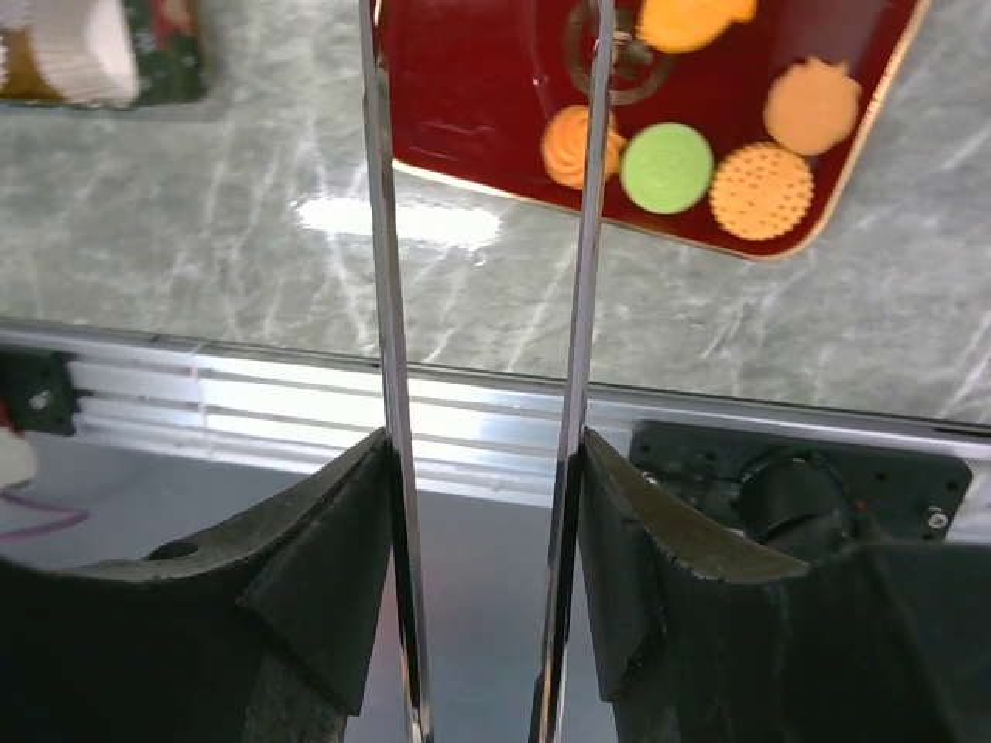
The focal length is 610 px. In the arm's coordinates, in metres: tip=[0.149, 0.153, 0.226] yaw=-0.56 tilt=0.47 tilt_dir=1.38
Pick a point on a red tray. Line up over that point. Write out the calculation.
Red tray: pixel (483, 70)
Going straight down, the gripper lands at: (572, 238)
Gap right in the image ~ -0.048 m
Gap up in the image ~ 0.086 m
Image right, in the arm's axes = (cos(yaw), sin(yaw)) = (cos(-0.56), sin(-0.56)) = (0.847, -0.531)
Image up, in the arm's axes = (-sin(yaw), cos(yaw)) = (0.531, 0.847)
Move = gap right * image right + gap up * image up = -0.048 * (0.847, -0.531) + 0.086 * (0.531, 0.847) = (0.005, 0.098) m
Target = tip + move = (0.149, 0.153) + (0.005, 0.098) = (0.154, 0.251) m
Length of the move = sqrt(0.005**2 + 0.098**2) = 0.098 m
Lined up before moving (within 0.02 m)? 0.098 >= 0.02, so no
